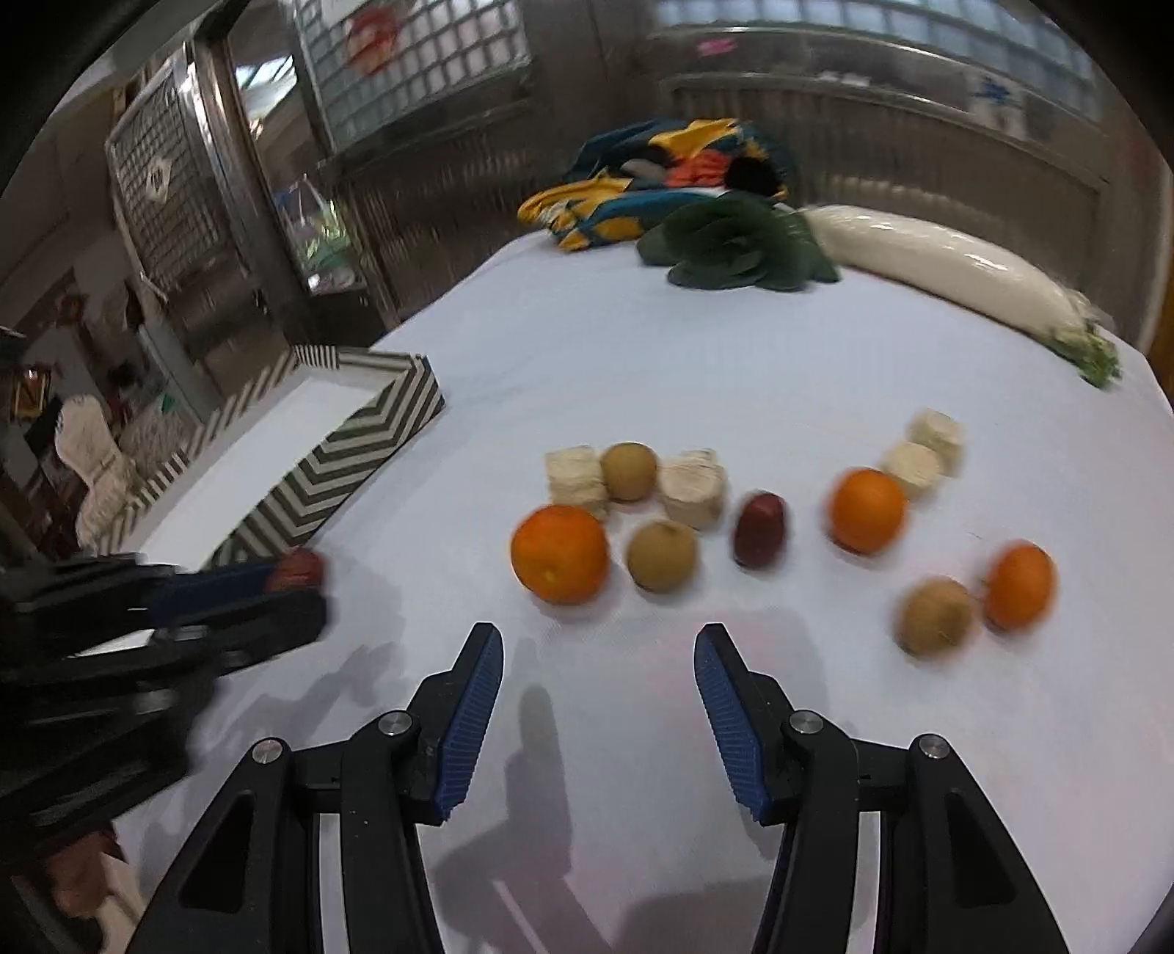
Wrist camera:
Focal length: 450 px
Q1. Any brown round fruit in view? True or false?
A1. True.

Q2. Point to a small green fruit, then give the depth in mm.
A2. There isn't a small green fruit in this view.

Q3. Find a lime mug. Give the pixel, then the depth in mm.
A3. No lime mug in view, so I can't say.

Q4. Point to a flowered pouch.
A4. This image doesn't seem to have a flowered pouch in it.

